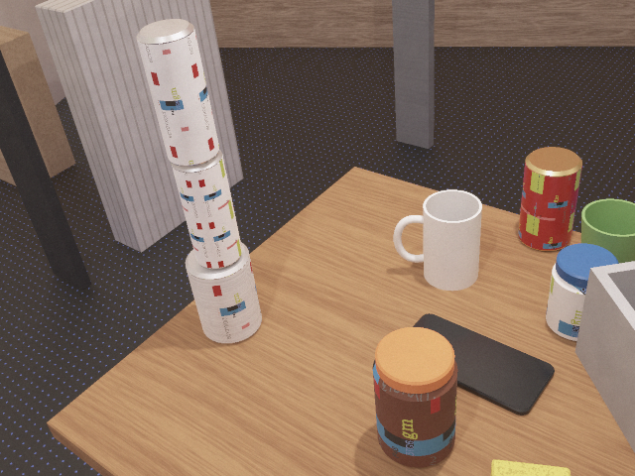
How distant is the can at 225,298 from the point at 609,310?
39.7 cm

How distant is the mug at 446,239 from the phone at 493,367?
15.7 cm

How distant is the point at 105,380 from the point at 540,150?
59.8 cm

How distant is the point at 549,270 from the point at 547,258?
2.4 cm

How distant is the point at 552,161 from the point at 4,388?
167.2 cm

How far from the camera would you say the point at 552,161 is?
84.6 cm

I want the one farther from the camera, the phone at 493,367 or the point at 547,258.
the point at 547,258

